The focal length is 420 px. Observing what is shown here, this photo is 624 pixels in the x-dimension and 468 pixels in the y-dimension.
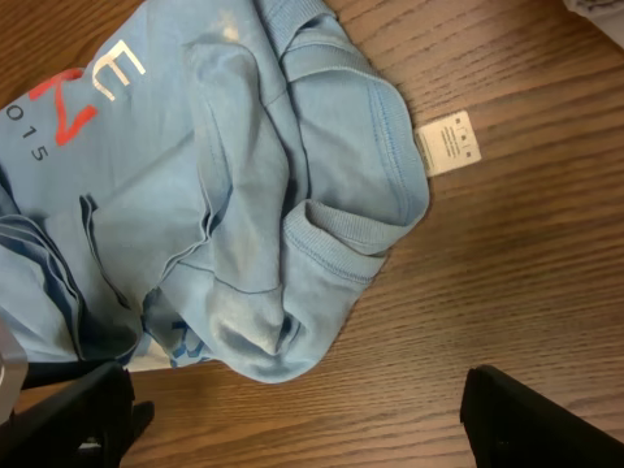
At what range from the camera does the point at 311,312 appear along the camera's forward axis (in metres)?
0.225

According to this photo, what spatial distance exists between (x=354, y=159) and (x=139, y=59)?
14.3cm

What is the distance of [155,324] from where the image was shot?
11.70 inches

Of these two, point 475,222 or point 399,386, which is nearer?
point 475,222

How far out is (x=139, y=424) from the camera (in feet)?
0.803

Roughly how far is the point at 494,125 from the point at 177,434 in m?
0.312

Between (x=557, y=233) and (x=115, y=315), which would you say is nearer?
(x=557, y=233)

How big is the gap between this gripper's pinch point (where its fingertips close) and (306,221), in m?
0.122

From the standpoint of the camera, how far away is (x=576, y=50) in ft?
0.628

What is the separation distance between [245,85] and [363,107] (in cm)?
6.2

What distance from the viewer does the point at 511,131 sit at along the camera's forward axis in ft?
0.679

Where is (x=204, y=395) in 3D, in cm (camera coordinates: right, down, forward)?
(-7.9, 12.0, 30.9)

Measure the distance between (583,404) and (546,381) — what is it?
2.1 cm

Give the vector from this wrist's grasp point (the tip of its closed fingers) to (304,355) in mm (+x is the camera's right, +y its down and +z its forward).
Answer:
(-1, 36, 151)

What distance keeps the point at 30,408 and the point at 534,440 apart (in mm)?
84

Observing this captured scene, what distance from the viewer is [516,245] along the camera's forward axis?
21.8cm

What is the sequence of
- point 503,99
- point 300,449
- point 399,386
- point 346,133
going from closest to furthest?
point 503,99 < point 346,133 < point 399,386 < point 300,449

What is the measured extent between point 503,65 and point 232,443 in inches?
11.85

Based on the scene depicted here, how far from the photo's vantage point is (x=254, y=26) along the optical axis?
210 mm

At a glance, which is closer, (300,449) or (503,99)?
(503,99)

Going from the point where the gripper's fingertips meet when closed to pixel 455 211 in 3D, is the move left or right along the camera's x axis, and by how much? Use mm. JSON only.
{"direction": "right", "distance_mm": 79}

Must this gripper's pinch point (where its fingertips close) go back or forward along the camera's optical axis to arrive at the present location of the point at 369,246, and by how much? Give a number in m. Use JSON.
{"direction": "forward", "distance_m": 0.120}

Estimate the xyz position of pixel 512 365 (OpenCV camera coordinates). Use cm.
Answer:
(10.9, 7.2, 23.3)

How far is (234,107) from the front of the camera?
216mm

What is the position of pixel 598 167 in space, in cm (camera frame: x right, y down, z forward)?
(13.3, -3.1, 19.9)

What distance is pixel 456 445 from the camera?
10.04 inches

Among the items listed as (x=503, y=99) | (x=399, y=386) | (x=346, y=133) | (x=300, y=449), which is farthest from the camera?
(x=300, y=449)
